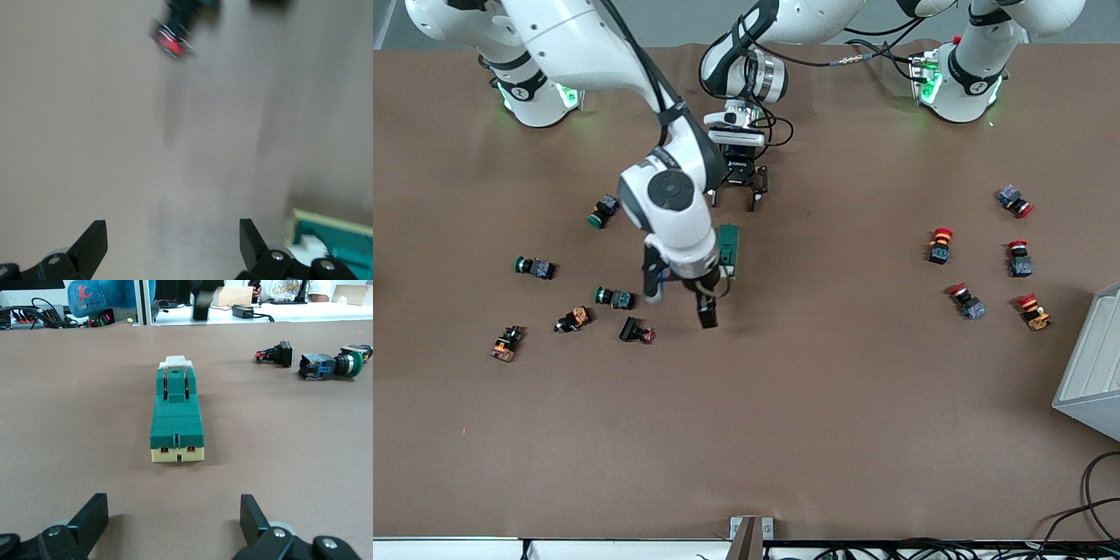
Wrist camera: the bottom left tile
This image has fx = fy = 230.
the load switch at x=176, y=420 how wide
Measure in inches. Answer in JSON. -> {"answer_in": 1.7}
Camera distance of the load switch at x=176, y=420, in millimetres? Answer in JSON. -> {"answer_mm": 193}
